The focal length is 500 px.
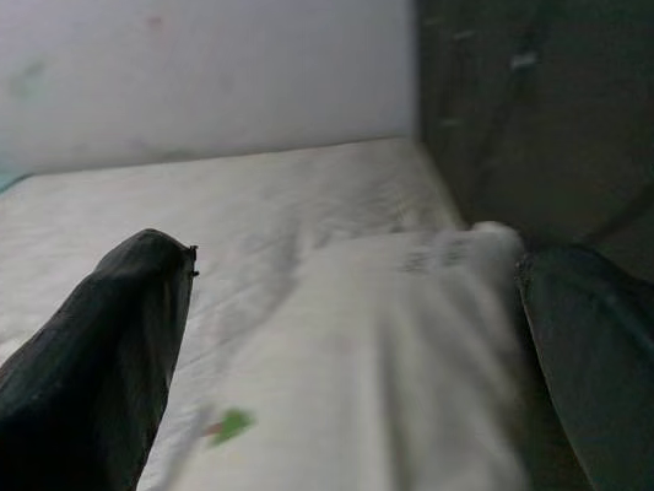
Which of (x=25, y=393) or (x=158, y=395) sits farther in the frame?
(x=158, y=395)

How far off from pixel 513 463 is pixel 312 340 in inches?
7.63

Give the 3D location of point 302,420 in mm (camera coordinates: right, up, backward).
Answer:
(-19, -138, -399)

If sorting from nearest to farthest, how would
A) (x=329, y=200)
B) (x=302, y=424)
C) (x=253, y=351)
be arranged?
(x=302, y=424)
(x=253, y=351)
(x=329, y=200)

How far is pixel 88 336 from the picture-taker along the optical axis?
6.4cm

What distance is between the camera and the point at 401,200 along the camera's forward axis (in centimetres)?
107.3

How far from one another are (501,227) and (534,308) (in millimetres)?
645

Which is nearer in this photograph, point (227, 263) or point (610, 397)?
point (610, 397)

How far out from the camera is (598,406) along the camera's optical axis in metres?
0.08

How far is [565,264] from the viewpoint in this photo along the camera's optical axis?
87 mm

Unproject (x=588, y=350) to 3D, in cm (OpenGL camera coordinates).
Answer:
(4.1, -1.6, -7.9)

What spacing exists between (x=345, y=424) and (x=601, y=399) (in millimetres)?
339

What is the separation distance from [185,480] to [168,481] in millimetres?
17

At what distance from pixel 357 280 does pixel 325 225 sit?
1.567 ft

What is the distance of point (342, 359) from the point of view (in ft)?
1.47

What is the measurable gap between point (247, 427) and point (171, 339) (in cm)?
33.9

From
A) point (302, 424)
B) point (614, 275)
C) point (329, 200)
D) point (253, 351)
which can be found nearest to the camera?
point (614, 275)

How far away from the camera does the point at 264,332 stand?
49.9 centimetres

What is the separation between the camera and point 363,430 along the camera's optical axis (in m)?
0.39

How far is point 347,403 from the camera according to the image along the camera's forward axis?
0.41 m

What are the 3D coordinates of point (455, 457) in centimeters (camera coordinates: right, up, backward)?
(9.3, -15.2, -36.5)

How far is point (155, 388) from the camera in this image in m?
0.08

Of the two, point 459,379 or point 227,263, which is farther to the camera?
point 227,263
